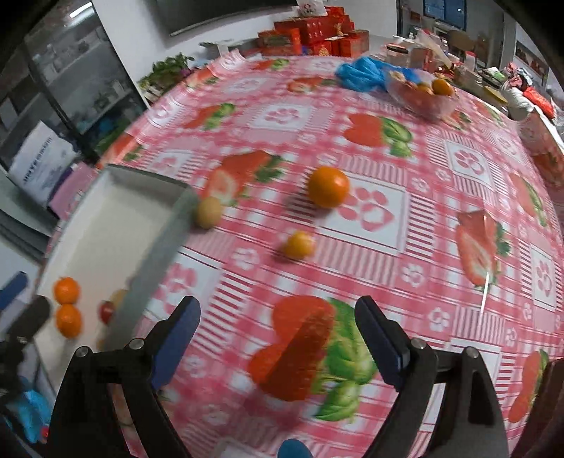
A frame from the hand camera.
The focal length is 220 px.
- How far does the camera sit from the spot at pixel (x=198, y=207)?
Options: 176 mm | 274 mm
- 176 mm
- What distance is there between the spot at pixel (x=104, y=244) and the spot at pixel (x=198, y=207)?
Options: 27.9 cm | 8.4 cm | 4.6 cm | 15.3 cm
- 15.3 cm
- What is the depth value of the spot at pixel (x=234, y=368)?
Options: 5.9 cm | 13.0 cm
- 13.0 cm
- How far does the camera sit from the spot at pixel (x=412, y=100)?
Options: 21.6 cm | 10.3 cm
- 21.6 cm
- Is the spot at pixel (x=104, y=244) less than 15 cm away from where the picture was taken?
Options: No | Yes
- No
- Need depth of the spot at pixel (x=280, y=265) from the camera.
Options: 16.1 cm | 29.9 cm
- 16.1 cm
